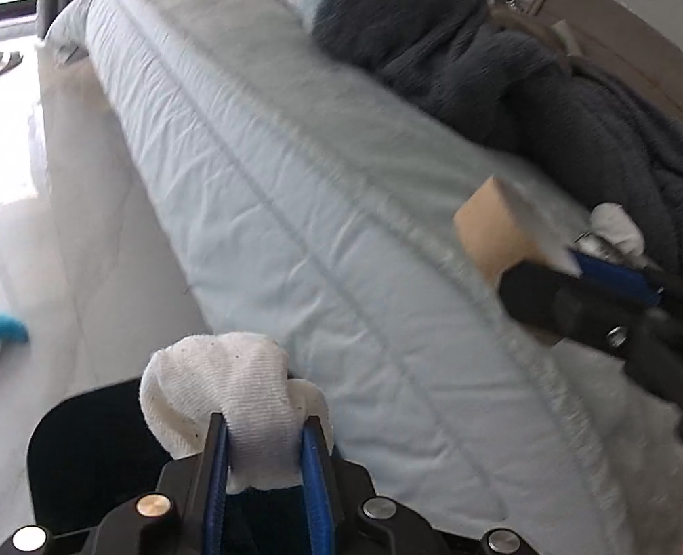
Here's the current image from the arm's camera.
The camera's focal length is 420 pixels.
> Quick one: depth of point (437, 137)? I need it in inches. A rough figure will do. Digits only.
13
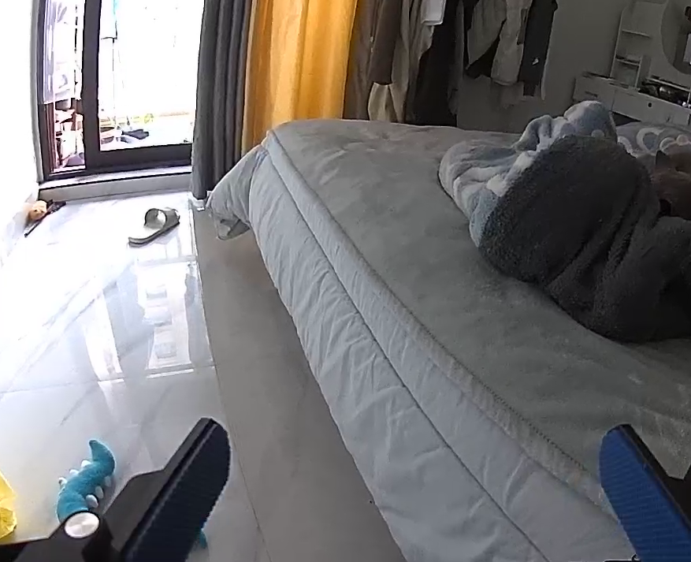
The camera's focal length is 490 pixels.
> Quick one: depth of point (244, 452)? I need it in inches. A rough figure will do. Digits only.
32
